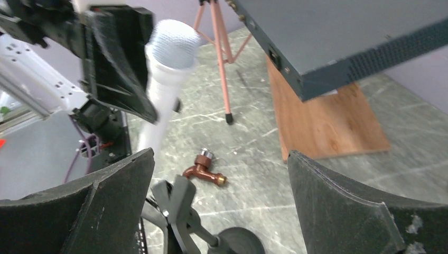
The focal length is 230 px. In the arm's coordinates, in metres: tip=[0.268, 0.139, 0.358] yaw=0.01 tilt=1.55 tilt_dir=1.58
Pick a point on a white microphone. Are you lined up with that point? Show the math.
White microphone: at (171, 47)
Where the gripper would land if it went straight down: below the image
Error right in the image: about -0.042 m
Error up in the image: about 0.106 m
Image right, in the arm's axes = (cos(yaw), sin(yaw)) = (cos(0.01), sin(0.01)) = (1.000, 0.010)
Image up, in the arm's axes = (-sin(yaw), cos(yaw)) = (-0.010, 1.000)
Move = error right * image right + error up * image up = -0.042 * (1.000, 0.010) + 0.106 * (-0.010, 1.000) = (-0.043, 0.106) m
Target = tip + move = (0.268, 0.139) + (-0.043, 0.106) = (0.225, 0.245) m
Distance to move = sqrt((-0.043)^2 + 0.106^2) = 0.114 m
Lined up (within 0.02 m)? 0.114 >= 0.02, so no
